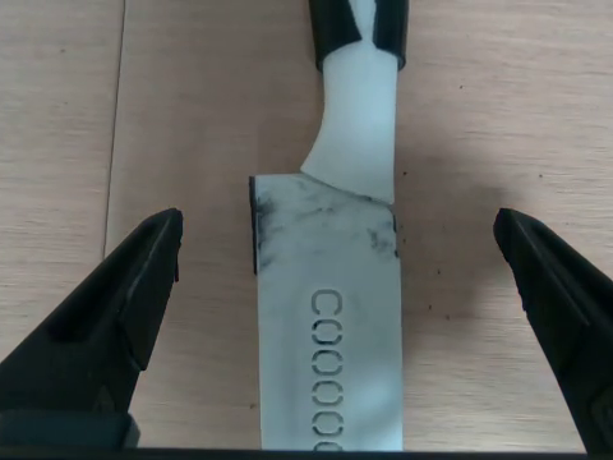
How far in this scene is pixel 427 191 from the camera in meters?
0.157

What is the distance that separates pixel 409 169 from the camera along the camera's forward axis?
0.157 meters

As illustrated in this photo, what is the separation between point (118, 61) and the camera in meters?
0.162

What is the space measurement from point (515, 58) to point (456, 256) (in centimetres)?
8.2

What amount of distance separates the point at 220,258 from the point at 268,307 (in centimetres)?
3.6

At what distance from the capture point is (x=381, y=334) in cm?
12.9

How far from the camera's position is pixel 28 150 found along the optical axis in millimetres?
158

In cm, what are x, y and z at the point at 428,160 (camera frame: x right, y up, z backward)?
(4.6, 2.7, -15.8)

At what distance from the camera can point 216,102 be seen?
0.528ft

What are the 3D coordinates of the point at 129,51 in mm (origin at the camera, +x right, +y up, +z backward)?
(-69, 70, -163)

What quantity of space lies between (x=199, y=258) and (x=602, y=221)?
154 mm

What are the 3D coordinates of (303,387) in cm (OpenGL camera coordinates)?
(-0.1, -4.8, -12.6)

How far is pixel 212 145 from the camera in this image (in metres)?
0.159

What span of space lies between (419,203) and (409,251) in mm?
18

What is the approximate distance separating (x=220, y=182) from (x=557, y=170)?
13.0 centimetres

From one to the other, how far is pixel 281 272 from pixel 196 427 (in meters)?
0.068

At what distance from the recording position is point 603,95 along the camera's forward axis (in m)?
0.159

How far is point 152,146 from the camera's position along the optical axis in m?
0.159
